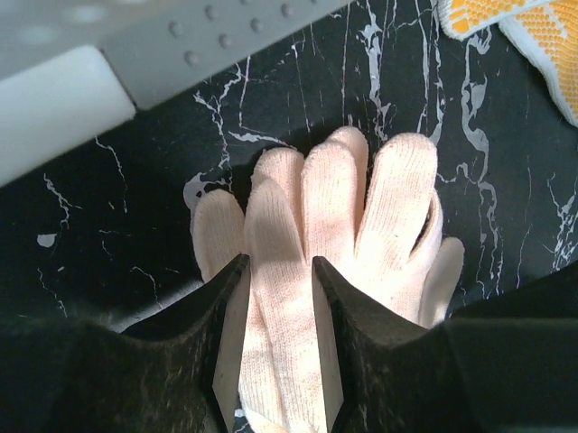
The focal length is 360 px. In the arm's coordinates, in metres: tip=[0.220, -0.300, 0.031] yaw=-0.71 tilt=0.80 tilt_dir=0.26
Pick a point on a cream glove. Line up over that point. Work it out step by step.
Cream glove: at (295, 225)
Spot straight below the gripper: (276, 261)
Offset right in the picture ≈ 0.012 m
Offset up in the picture ≈ 0.014 m
Picture right, in the arm's axes = (cos(yaw), sin(yaw)) = (cos(-0.71), sin(-0.71)) = (0.758, -0.652)
Picture up, in the arm's axes = (-sin(yaw), cos(yaw)) = (0.652, 0.758)
Move = offset right × picture right + offset up × picture up = 0.012 × (0.758, -0.652) + 0.014 × (0.652, 0.758) = (0.018, 0.003) m
Target = tip + move = (0.220, -0.300) + (0.018, 0.003) = (0.238, -0.297) m
Length of the move = √(0.018² + 0.003²) = 0.018 m
Already lined up (within 0.02 m)? 0.018 < 0.02, so yes
